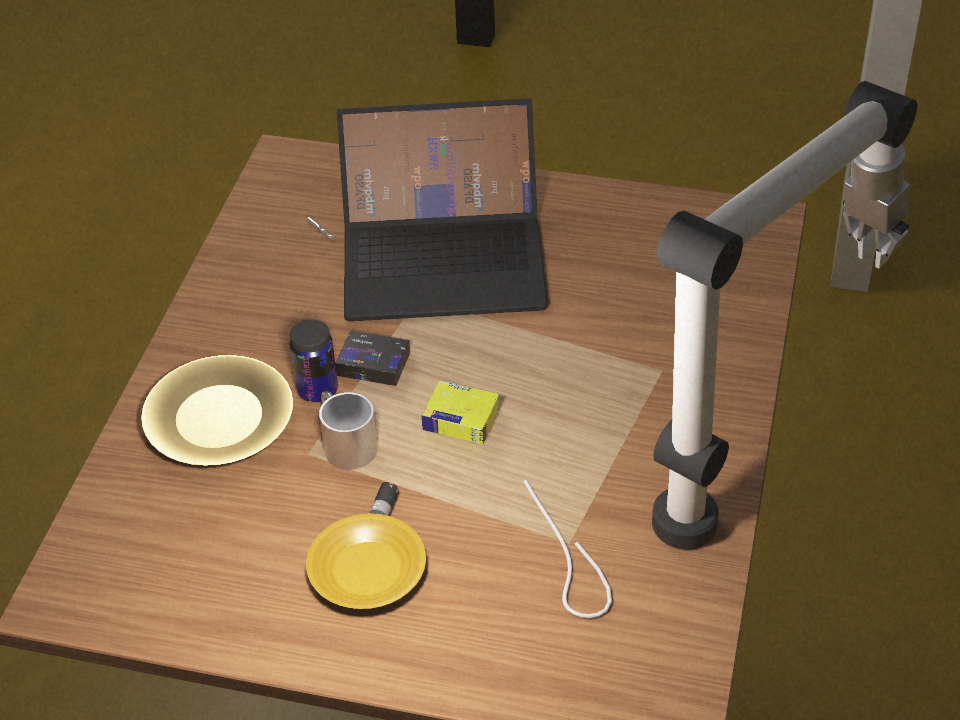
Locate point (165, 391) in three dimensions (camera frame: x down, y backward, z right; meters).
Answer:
(0.045, -2.369, -0.454)

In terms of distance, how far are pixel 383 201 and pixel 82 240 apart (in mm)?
1684

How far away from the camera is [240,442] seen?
230.7 cm

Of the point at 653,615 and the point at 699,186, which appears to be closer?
the point at 653,615

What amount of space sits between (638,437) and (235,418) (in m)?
0.573

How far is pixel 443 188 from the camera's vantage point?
2.609m

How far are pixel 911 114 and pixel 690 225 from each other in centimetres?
48.1

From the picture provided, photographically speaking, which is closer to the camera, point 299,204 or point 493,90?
point 299,204

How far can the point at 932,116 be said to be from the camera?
4328 mm

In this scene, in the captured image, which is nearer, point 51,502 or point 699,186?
point 51,502

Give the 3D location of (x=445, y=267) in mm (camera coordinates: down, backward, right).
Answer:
(-143, -2543, -53)

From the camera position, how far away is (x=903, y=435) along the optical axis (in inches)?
139.23

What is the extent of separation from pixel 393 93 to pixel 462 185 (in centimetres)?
192.7

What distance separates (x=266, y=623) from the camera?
6.864 ft

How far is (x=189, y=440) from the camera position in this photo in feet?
7.592

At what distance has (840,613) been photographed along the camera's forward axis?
3212mm

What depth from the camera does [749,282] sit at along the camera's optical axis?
251.8cm
